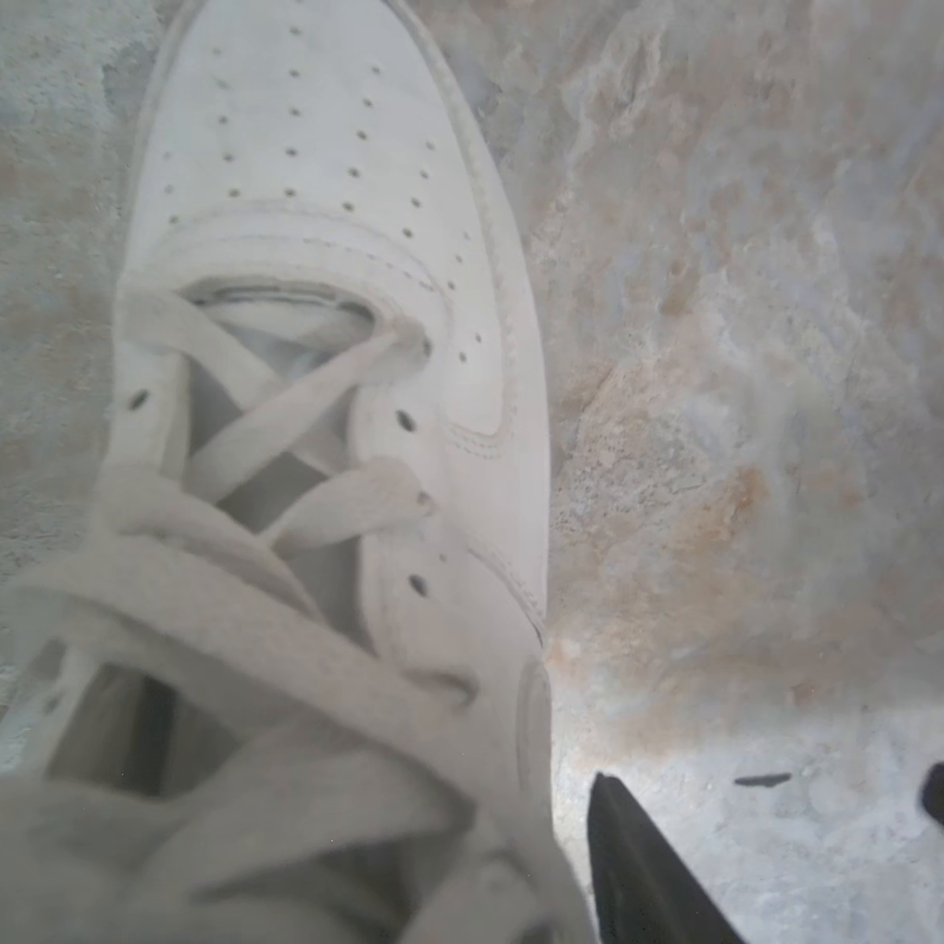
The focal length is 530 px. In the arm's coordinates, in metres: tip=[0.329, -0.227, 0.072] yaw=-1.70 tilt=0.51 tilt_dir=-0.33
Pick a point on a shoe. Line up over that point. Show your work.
Shoe: at (275, 411)
Going straight down, the gripper lands at: (449, 690)
Offset right in the image ≈ -0.035 m
Offset up in the image ≈ 0.064 m
Image right, in the arm's axes = (cos(yaw), sin(yaw)) = (cos(-1.70), sin(-1.70)) = (-0.129, -0.992)
Image up, in the arm's axes = (-sin(yaw), cos(yaw)) = (0.992, -0.129)
Move = offset right * image right + offset up * image up = -0.035 * (-0.129, -0.992) + 0.064 * (0.992, -0.129) = (0.068, 0.026) m
Target = tip + move = (0.329, -0.227) + (0.068, 0.026) = (0.397, -0.201) m
Length of the move = sqrt(0.068^2 + 0.026^2) = 0.073 m
Already lined up (within 0.02 m)? 0.073 >= 0.02, so no
